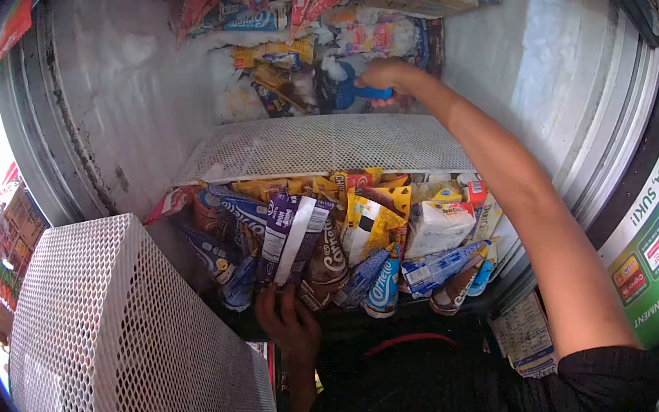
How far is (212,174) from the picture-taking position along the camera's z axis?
0.34 meters

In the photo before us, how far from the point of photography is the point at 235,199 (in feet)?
0.97

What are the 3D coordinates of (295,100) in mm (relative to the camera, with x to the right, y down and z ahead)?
(-80, -242, 538)

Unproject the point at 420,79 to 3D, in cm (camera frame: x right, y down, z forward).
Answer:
(11.4, -16.1, 27.5)

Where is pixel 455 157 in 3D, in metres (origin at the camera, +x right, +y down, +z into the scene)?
(0.200, -0.077, 0.361)

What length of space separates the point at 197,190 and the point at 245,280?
0.14 meters

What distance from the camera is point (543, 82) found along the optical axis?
20.6cm

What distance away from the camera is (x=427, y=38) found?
1.431 ft

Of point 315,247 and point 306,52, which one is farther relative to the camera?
point 306,52

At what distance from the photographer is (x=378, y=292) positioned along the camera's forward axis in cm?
34.6

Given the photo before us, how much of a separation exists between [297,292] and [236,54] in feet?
1.60

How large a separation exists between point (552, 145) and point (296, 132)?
1.318ft

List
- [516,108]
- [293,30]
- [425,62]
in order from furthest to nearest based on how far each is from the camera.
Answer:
[425,62]
[293,30]
[516,108]

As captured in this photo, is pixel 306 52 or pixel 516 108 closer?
pixel 516 108

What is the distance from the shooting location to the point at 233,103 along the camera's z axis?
21.61 inches

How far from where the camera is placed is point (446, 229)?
0.28 m

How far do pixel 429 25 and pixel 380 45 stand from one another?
129 millimetres

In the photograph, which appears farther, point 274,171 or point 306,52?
point 306,52

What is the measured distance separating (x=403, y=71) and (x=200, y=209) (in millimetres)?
331

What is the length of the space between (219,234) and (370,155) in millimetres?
279

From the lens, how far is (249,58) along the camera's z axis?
451mm

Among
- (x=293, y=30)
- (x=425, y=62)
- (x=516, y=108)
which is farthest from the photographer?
(x=425, y=62)

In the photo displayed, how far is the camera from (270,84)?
0.48m
